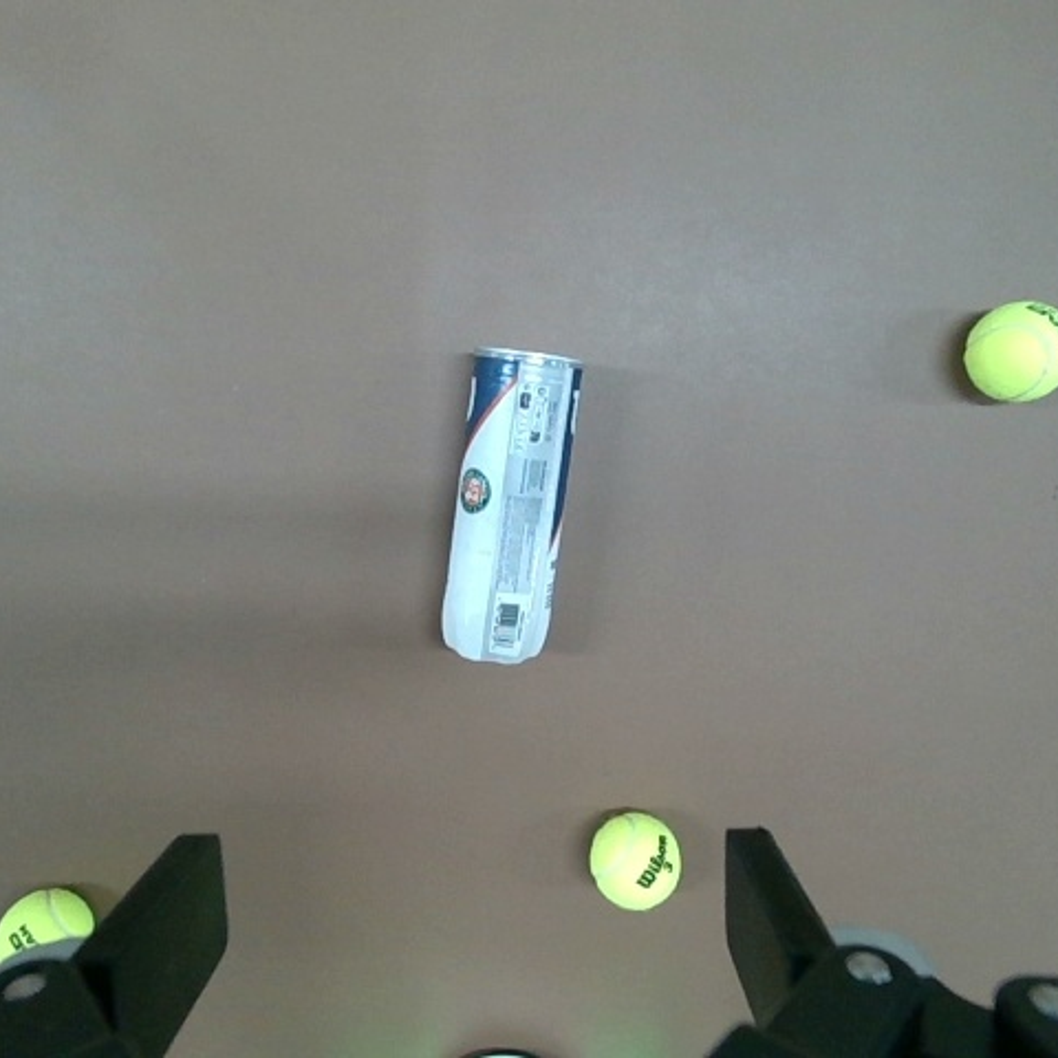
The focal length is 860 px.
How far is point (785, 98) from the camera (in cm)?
57.8
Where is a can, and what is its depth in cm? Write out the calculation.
Pixel: (523, 397)
Edges: (490, 660), (530, 354)
Size in pixels = √((530 - 490)² + (660 - 354)²) = 309 px
Real size ≈ 20.5 cm
Depth = focal length × real size / size in pixels = 860 × 20.5 / 309 = 57.1 cm
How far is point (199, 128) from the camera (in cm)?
58.5
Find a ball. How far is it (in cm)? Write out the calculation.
Pixel: (1023, 351)
Edges: (985, 315), (1056, 386)
Size in pixels = √((1056 - 985)² + (386 - 315)²) = 100 px
Real size ≈ 6.6 cm
Depth = focal length × real size / size in pixels = 860 × 6.6 / 100 = 56.8 cm
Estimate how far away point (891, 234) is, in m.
0.59
